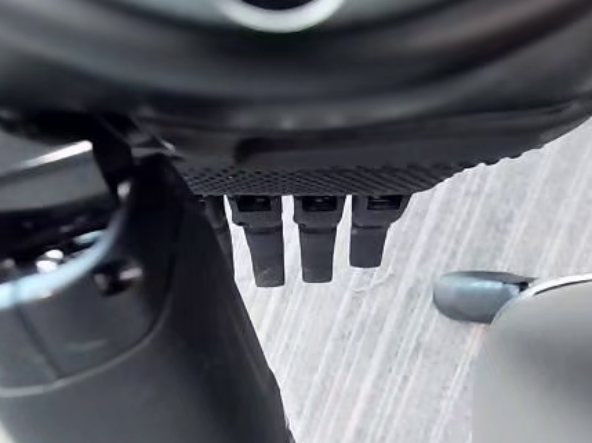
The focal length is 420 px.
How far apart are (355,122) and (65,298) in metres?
0.044

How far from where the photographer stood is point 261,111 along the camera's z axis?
0.056 meters

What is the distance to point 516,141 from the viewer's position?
2.93 inches

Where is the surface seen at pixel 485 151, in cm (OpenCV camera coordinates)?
(3.6, -1.3, 7.8)

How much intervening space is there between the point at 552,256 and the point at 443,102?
0.540 meters

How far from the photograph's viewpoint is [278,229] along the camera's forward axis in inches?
5.45

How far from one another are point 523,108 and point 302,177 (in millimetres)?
40

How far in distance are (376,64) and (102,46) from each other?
32 mm

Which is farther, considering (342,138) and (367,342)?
(367,342)

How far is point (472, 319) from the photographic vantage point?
1.642 ft

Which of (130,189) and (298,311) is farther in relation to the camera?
(298,311)

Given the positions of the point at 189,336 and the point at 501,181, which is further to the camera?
the point at 501,181

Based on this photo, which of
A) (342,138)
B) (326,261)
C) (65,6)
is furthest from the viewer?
(326,261)

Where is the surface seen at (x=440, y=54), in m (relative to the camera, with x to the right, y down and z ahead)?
(0.018, -0.021, 0.053)

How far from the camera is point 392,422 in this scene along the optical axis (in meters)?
0.550

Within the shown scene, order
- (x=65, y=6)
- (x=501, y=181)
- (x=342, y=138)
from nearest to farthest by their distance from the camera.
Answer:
(x=65, y=6) < (x=342, y=138) < (x=501, y=181)

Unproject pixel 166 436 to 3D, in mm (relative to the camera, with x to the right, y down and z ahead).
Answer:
(-18, 30, 57)

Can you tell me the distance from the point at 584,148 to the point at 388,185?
533mm

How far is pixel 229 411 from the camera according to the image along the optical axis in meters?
0.065

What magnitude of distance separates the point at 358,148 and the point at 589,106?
0.040 m

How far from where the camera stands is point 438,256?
0.532 m

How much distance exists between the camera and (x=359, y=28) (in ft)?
0.161

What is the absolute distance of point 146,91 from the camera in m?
0.052
